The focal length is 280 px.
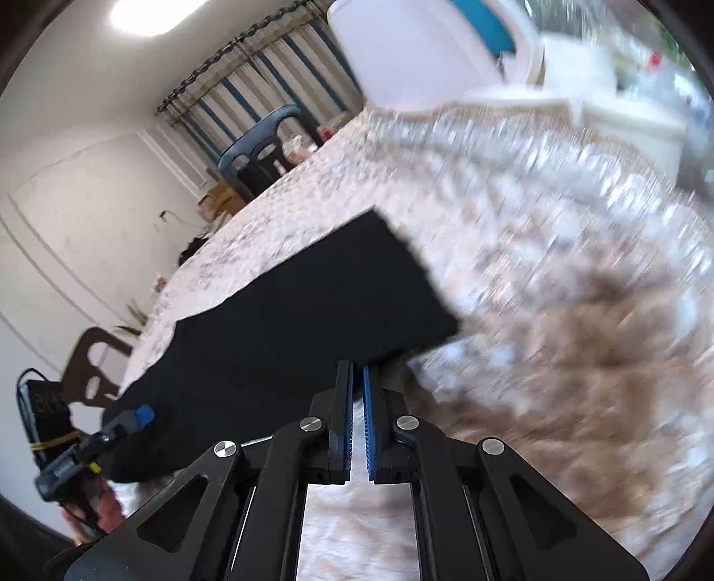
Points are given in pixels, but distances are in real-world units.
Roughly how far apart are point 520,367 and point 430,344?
2.06 inches

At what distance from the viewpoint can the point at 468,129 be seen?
0.472 feet

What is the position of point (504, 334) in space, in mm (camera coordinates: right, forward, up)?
(72, 120, -15)

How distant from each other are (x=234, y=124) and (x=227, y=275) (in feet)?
13.367

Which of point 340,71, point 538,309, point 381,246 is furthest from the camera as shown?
point 340,71

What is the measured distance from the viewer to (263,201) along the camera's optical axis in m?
0.575

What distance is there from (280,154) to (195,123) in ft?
11.751

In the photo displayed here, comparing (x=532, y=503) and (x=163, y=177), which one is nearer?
(x=532, y=503)

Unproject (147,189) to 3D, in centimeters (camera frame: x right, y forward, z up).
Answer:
(-217.1, 210.7, 118.8)

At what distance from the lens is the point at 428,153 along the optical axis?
0.193 m

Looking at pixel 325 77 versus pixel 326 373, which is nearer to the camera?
pixel 326 373

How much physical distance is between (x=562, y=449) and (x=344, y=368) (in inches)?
3.95

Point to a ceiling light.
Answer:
[151, 15]

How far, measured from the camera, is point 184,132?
2987 millimetres

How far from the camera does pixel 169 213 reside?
2342 mm

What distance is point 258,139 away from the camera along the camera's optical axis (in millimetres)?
861

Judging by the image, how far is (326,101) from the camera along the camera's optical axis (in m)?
3.234

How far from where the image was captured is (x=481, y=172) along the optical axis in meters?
0.154
